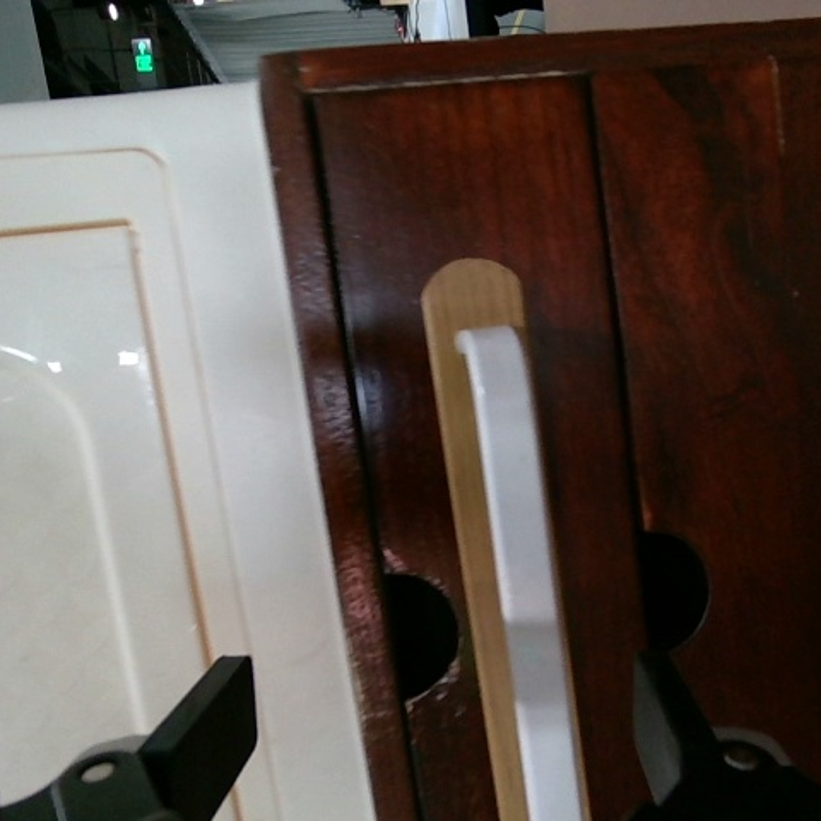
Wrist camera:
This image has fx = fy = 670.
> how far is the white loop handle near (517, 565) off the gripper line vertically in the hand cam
0.013m up
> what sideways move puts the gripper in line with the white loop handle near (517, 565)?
0.020m right
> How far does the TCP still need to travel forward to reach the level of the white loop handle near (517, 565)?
0.011m
